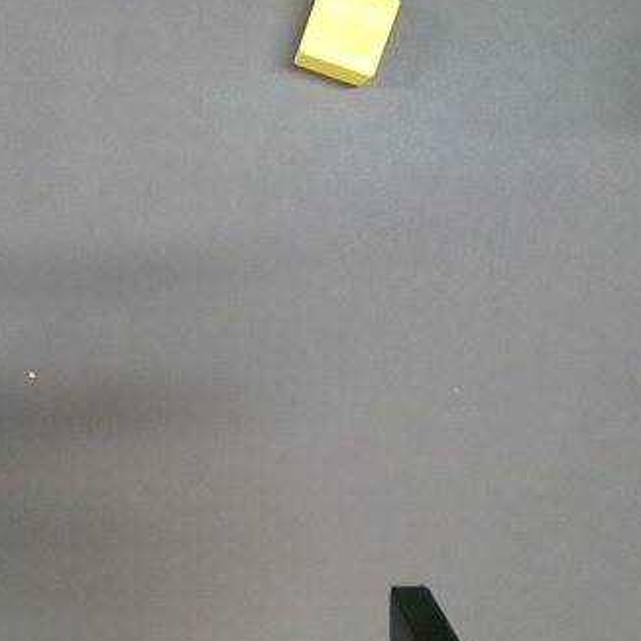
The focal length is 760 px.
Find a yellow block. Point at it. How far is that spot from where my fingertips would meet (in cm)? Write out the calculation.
Where the fingertips would meet: at (167, 602), depth ≈ 16.4 cm
Yellow block: at (354, 16), depth ≈ 45.5 cm
Ahead = object depth - fingertip depth = 45.5 - 16.4 = 29.1 cm
Right of the fingertips ≈ 9.3 cm
Down from the fingertips ≈ -24.5 cm
Straight-line distance = sqrt(ahead^2 + right^2 + down^2) = sqrt(29.1^2 + 9.3^2 + (-24.5)^2) = 39.2 cm
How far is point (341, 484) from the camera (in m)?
0.562
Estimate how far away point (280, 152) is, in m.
0.519
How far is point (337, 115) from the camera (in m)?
0.513
